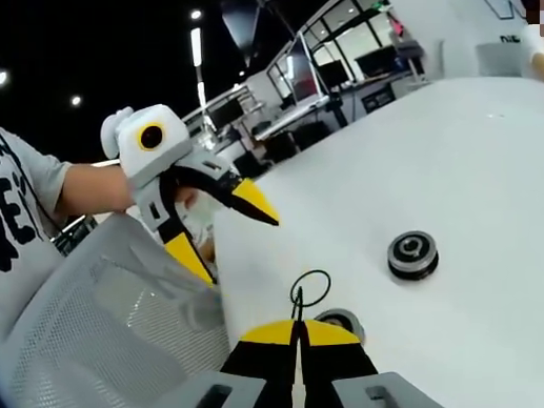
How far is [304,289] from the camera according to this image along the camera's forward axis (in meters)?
0.201

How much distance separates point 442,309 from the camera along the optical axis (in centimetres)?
10.8

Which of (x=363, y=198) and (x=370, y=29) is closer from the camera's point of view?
(x=363, y=198)

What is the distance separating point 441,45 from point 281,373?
7.530ft

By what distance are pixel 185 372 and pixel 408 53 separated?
249.0 cm

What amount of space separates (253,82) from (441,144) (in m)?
4.709

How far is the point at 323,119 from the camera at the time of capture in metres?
1.951

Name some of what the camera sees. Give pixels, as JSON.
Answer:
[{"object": "thin black rubber ring", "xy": [328, 285]}]

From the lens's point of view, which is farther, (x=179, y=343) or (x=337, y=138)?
(x=337, y=138)

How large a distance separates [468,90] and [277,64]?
447.1cm

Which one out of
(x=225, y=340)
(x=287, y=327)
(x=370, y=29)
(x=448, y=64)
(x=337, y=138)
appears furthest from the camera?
(x=370, y=29)

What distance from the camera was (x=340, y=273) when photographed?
0.635 feet

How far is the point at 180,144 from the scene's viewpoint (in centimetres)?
20.7

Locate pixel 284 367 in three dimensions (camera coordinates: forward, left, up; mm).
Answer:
(61, -3, -56)

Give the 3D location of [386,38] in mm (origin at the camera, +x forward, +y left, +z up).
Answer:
(2041, -1420, 2223)

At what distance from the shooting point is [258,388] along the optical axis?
0.047 meters

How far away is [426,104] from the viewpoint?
472 mm

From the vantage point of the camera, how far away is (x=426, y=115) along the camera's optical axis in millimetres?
409
